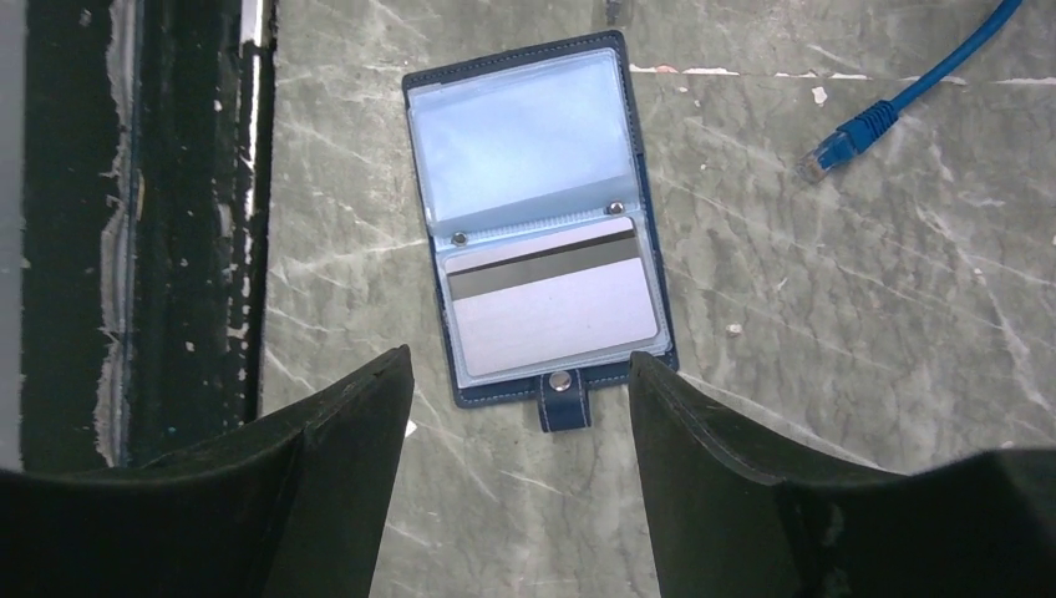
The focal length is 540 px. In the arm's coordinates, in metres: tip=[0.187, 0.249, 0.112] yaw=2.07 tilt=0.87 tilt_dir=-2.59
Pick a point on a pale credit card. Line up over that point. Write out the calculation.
Pale credit card: at (548, 299)
Spot straight below the gripper: (540, 337)
Gap right in the picture: about 0.004 m
Gap up in the picture: about 0.017 m
Picture right, in the arm's axes = (cos(yaw), sin(yaw)) = (cos(2.07), sin(2.07)) = (-0.479, 0.878)
Picture up, in the arm's axes = (-sin(yaw), cos(yaw)) = (-0.878, -0.479)
Move = gap right * picture right + gap up * picture up = 0.004 * (-0.479, 0.878) + 0.017 * (-0.878, -0.479) = (-0.017, -0.005) m
Target = tip + move = (0.187, 0.249) + (-0.017, -0.005) = (0.170, 0.244) m
Distance to move = sqrt((-0.017)^2 + (-0.005)^2) = 0.018 m
Lined up to begin with (within 0.02 m)? 0.018 < 0.02, so yes
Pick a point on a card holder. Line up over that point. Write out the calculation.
Card holder: at (536, 212)
Spot straight below the gripper: (540, 337)
Gap right in the picture: about -0.002 m
Gap up in the picture: about 0.056 m
Picture right, in the arm's axes = (cos(yaw), sin(yaw)) = (cos(2.07), sin(2.07)) = (-0.479, 0.878)
Picture up, in the arm's axes = (-sin(yaw), cos(yaw)) = (-0.878, -0.479)
Move = gap right * picture right + gap up * picture up = -0.002 * (-0.479, 0.878) + 0.056 * (-0.878, -0.479) = (-0.048, -0.029) m
Target = tip + move = (0.187, 0.249) + (-0.048, -0.029) = (0.139, 0.220) m
Distance to move = sqrt((-0.048)^2 + (-0.029)^2) = 0.056 m
Lined up to begin with (within 0.02 m)? 0.056 >= 0.02, so no
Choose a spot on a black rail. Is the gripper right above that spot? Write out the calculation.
Black rail: at (137, 212)
Spot straight below the gripper: (540, 337)
Gap right in the picture: about -0.200 m
Gap up in the picture: about 0.060 m
Picture right, in the arm's axes = (cos(yaw), sin(yaw)) = (cos(2.07), sin(2.07)) = (-0.479, 0.878)
Picture up, in the arm's axes = (-sin(yaw), cos(yaw)) = (-0.878, -0.479)
Move = gap right * picture right + gap up * picture up = -0.200 * (-0.479, 0.878) + 0.060 * (-0.878, -0.479) = (0.043, -0.204) m
Target = tip + move = (0.187, 0.249) + (0.043, -0.204) = (0.230, 0.045) m
Distance to move = sqrt(0.043^2 + (-0.204)^2) = 0.208 m
Lined up (within 0.02 m)? 0.208 >= 0.02, so no
